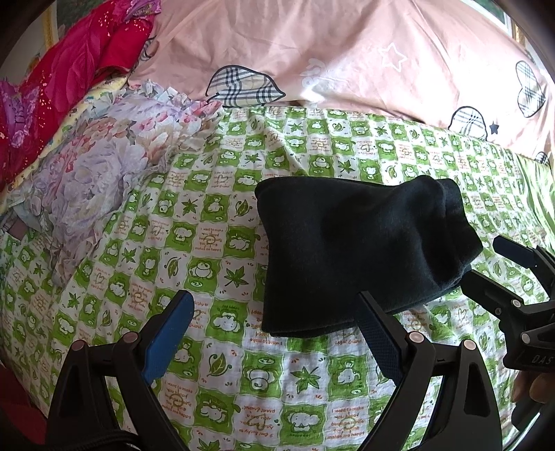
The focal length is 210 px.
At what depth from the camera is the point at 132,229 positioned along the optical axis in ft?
0.89

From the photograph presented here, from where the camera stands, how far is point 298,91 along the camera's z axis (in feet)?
1.10

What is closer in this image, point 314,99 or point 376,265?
point 376,265

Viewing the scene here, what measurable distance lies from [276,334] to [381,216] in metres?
0.14

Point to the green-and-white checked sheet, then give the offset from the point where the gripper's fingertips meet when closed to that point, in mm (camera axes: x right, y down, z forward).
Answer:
(215,347), offset (-56, 76, 51)

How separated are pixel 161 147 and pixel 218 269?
0.27m

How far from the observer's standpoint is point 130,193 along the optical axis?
0.30 meters

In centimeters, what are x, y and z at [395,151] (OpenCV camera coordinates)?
(21.4, -14.3, 31.0)

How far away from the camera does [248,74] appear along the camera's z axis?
335 millimetres

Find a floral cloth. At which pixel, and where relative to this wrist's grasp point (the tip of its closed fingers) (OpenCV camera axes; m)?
[104,167], offset (-0.274, -0.143, 0.126)

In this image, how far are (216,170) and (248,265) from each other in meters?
0.16

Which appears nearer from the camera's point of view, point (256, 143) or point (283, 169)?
point (283, 169)

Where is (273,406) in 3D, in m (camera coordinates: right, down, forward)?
(0.000, 0.154, 0.145)

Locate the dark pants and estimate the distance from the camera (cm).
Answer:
[361, 250], 17.4 cm

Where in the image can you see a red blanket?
(62, 80)

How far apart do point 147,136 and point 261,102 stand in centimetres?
23.2

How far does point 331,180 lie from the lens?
8.32 inches

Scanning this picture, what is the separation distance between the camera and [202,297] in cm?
21.5

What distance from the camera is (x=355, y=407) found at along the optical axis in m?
0.14

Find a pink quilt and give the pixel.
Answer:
[347, 52]

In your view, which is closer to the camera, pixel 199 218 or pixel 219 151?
pixel 199 218

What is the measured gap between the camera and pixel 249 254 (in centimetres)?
24.4
